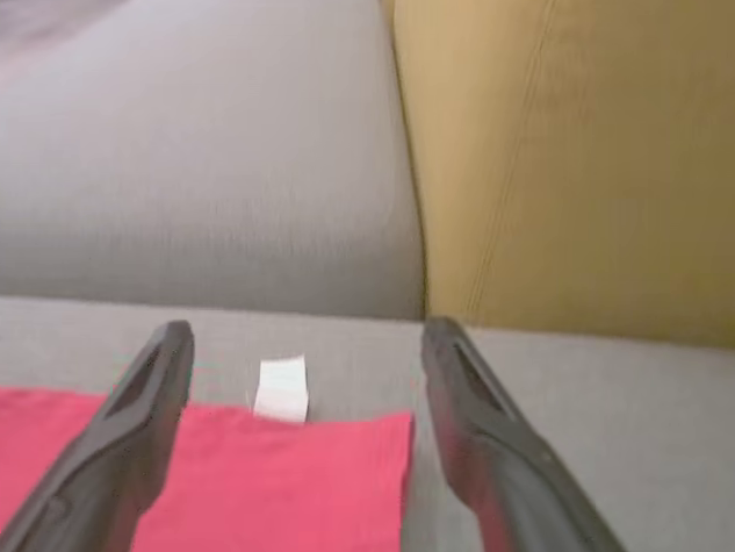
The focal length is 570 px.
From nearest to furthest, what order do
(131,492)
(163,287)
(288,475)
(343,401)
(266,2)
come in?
(131,492), (288,475), (343,401), (163,287), (266,2)

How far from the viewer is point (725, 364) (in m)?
0.378

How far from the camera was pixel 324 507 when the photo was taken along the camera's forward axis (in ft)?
0.744

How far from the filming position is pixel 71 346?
12.42 inches

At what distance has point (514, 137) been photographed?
393mm

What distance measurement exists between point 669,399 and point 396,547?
0.677 feet

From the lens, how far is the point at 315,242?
0.499m

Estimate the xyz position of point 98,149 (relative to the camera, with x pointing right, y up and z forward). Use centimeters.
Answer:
(-26.6, 12.6, 54.2)

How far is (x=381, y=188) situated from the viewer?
0.568 meters

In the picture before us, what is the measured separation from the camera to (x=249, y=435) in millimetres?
258

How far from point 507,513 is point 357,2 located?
47.97 inches

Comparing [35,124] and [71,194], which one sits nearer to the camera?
[71,194]

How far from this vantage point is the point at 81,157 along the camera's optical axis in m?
0.532

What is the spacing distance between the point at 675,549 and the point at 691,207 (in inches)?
9.21

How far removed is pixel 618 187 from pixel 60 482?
38.9 cm

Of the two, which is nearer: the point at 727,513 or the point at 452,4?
the point at 727,513

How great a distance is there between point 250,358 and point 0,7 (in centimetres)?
306.4

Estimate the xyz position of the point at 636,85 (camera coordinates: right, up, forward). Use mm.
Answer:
(155, 111, 353)

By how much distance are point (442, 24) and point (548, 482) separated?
1.893 ft

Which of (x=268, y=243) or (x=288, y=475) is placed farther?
(x=268, y=243)

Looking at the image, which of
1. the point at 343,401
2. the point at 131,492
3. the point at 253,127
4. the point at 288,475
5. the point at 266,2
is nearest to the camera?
the point at 131,492

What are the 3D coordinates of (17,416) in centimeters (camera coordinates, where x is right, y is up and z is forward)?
(-16.4, -6.6, 24.9)

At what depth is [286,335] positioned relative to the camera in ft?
1.141
